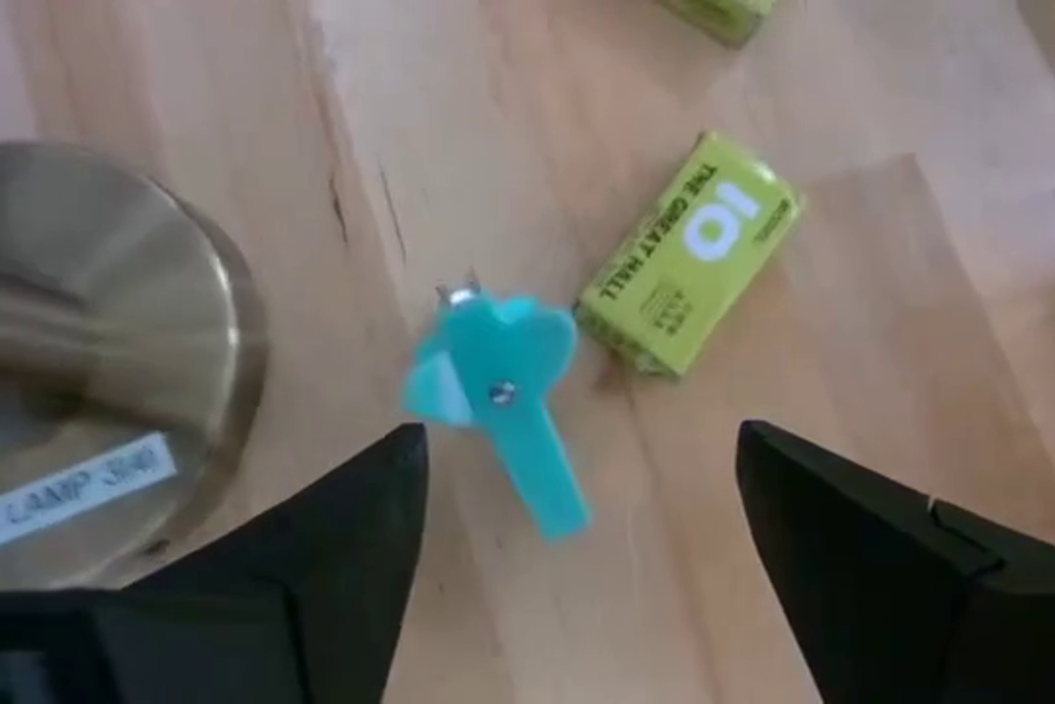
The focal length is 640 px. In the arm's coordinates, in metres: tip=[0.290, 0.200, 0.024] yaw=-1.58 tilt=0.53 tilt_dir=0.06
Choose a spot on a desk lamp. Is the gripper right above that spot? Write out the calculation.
Desk lamp: at (63, 352)
Where the gripper would land: (591, 457)
Gap right in the picture ≈ -0.103 m
Gap up in the picture ≈ 0.020 m
Picture right, in the arm's axes = (cos(yaw), sin(yaw)) = (cos(-1.58), sin(-1.58)) = (-0.009, -1.000)
Picture up, in the arm's axes = (-sin(yaw), cos(yaw)) = (1.000, -0.009)
Move = gap right × picture right + gap up × picture up = -0.103 × (-0.009, -1.000) + 0.020 × (1.000, -0.009) = (0.021, 0.103) m
Target = tip + move = (0.290, 0.200) + (0.021, 0.103) = (0.311, 0.303) m
Length of the move = √(0.021² + 0.103²) = 0.105 m
Lined up (within 0.02 m)? 0.105 ≥ 0.02, so no
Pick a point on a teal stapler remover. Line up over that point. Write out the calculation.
Teal stapler remover: at (505, 399)
Where the gripper would land: (591, 457)
Gap right in the picture ≈ -0.017 m
Gap up in the picture ≈ 0.011 m
Picture right, in the arm's axes = (cos(yaw), sin(yaw)) = (cos(-1.58), sin(-1.58)) = (-0.009, -1.000)
Picture up, in the arm's axes = (-sin(yaw), cos(yaw)) = (1.000, -0.009)
Move = gap right × picture right + gap up × picture up = -0.017 × (-0.009, -1.000) + 0.011 × (1.000, -0.009) = (0.011, 0.017) m
Target = tip + move = (0.290, 0.200) + (0.011, 0.017) = (0.301, 0.217) m
Length of the move = √(0.011² + 0.017²) = 0.02025 m
Lined up to begin with (within 0.02 m)? 0.02025 ≥ 0.02, so no
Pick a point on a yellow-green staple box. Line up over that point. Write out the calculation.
Yellow-green staple box: at (688, 257)
Where the gripper would land: (591, 457)
Gap right in the picture ≈ 0.021 m
Gap up in the picture ≈ 0.043 m
Picture right, in the arm's axes = (cos(yaw), sin(yaw)) = (cos(-1.58), sin(-1.58)) = (-0.009, -1.000)
Picture up, in the arm's axes = (-sin(yaw), cos(yaw)) = (1.000, -0.009)
Move = gap right × picture right + gap up × picture up = 0.021 × (-0.009, -1.000) + 0.043 × (1.000, -0.009) = (0.043, -0.021) m
Target = tip + move = (0.290, 0.200) + (0.043, -0.021) = (0.333, 0.179) m
Length of the move = √(0.043² + (-0.021)²) = 0.048 m
Lined up to begin with (within 0.02 m)? 0.048 ≥ 0.02, so no
